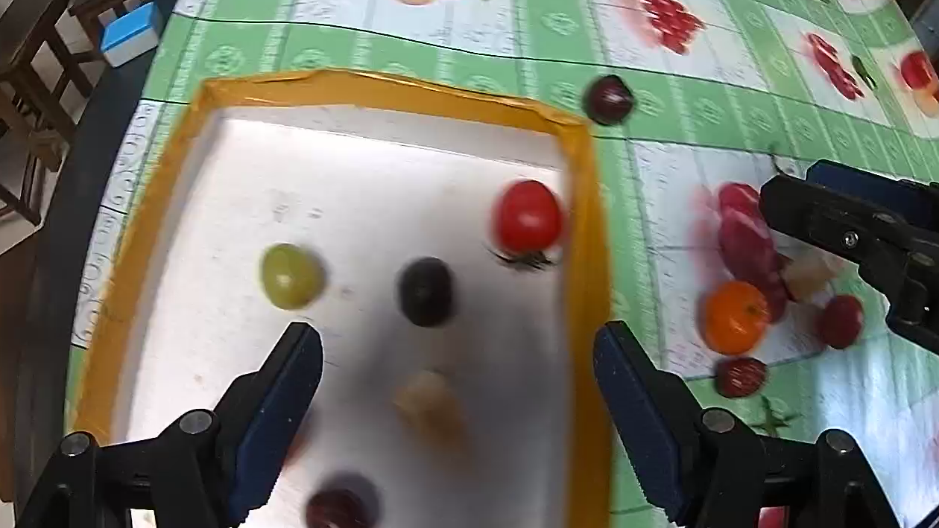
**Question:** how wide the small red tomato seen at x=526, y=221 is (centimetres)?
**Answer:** 2.9 centimetres

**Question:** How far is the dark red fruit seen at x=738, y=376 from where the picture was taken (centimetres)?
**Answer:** 17.4 centimetres

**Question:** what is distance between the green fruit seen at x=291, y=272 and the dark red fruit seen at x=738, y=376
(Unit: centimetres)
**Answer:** 20.3 centimetres

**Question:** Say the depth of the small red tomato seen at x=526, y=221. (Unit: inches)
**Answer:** 7.5 inches

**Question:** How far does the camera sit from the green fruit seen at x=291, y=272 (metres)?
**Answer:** 0.172 metres

